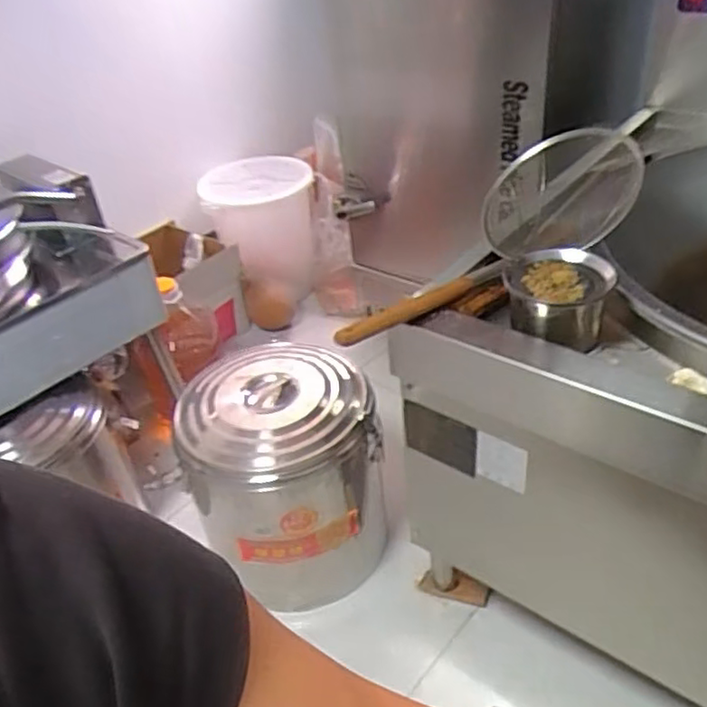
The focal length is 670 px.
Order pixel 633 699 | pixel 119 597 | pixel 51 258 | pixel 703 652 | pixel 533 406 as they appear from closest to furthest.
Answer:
pixel 119 597
pixel 533 406
pixel 703 652
pixel 633 699
pixel 51 258

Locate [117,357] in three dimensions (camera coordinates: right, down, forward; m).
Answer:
(-0.613, 0.011, 1.749)

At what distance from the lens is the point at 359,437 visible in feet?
4.36

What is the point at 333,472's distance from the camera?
1.31 m

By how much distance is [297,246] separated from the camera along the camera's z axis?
2.06m

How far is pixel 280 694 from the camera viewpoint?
0.25m

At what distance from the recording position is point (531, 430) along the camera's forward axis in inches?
39.79

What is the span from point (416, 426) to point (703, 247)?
2.179 ft

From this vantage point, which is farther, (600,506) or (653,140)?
(653,140)

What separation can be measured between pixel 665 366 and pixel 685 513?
0.28 m

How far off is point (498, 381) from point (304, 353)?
584mm

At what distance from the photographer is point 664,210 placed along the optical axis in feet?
4.20

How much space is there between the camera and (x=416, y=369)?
1.07 m

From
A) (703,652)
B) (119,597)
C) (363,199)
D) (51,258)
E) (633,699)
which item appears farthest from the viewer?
(363,199)

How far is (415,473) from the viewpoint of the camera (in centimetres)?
127.0

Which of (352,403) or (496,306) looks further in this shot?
(352,403)

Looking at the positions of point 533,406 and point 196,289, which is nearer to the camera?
point 533,406

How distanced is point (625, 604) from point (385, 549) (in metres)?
0.59

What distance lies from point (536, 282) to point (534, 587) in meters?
0.59

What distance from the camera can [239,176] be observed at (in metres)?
2.17

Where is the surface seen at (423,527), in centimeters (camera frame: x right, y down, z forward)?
(13.8, 34.2, 132.1)

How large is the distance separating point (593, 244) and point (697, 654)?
0.69 m

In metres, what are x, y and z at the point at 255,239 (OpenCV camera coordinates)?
(-0.296, -0.345, 2.028)
